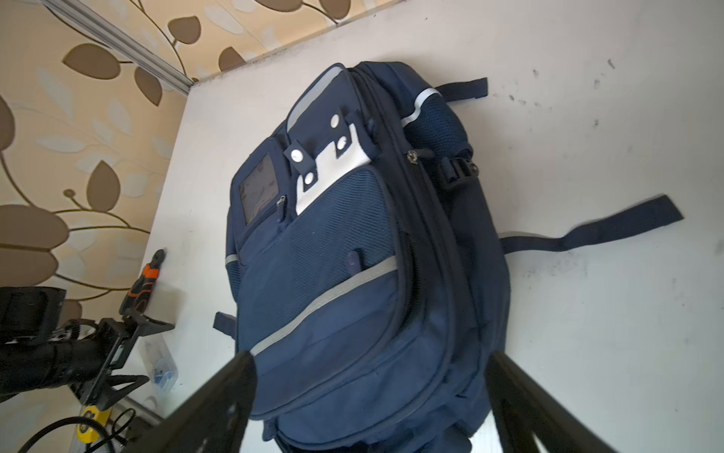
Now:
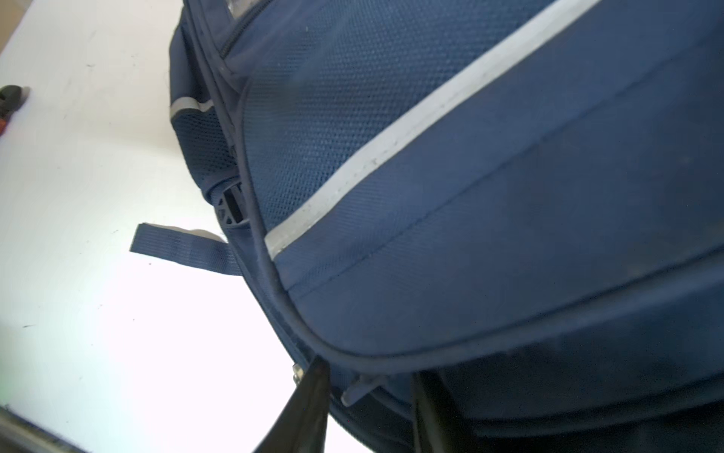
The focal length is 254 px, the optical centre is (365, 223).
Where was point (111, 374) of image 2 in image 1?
hidden
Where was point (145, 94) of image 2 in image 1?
[211, 246]
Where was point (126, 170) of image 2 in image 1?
[208, 295]
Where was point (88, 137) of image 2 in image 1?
[189, 276]
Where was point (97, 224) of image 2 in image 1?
[199, 328]
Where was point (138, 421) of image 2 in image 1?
hidden
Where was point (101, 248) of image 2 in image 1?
[203, 342]
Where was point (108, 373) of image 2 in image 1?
hidden
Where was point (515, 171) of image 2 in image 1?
[293, 363]
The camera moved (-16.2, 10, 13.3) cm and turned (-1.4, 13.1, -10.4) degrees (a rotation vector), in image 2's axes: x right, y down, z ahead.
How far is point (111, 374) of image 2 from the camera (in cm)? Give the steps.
In image 1: hidden, so can't triangulate
Depth ≈ 20.5 cm
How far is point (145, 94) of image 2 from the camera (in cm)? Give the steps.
In image 1: (211, 246)
Lens distortion: small, but non-square pixels can throw off triangulation
Depth ≈ 28.2 cm
